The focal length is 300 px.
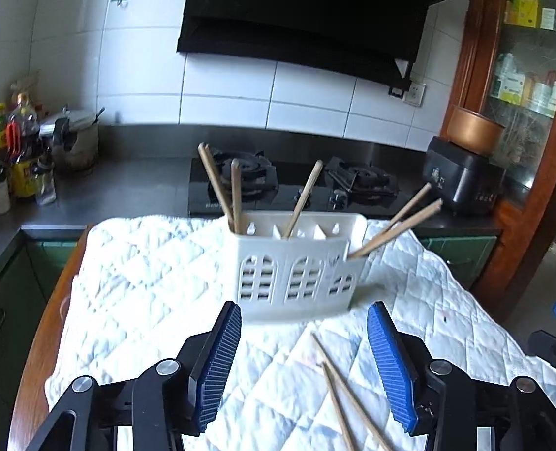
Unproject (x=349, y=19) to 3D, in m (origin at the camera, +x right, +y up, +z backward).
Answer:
(0.233, 0.729, -0.870)

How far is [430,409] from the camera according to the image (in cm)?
6.2

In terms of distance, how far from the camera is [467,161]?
0.881 meters

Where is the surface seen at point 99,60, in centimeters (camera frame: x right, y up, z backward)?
(-64.5, 58.3, -82.2)

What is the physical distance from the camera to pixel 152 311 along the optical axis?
0.394 m

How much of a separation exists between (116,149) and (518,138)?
157.2 centimetres

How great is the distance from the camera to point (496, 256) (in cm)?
99.2

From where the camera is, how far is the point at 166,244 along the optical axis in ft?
1.769

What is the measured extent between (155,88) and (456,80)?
130.6 centimetres

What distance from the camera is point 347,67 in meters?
0.990

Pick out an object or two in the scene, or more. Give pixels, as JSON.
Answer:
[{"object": "desk", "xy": [40, 337]}]

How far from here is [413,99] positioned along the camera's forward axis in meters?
1.166

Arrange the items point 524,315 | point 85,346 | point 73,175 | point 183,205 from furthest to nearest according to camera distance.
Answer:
point 524,315 > point 73,175 > point 183,205 > point 85,346

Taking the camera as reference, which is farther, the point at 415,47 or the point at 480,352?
the point at 415,47

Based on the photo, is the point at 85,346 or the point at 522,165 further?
the point at 522,165

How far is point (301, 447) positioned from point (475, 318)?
40.3 cm

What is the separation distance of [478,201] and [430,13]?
2.813 feet

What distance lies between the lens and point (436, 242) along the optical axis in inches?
34.03
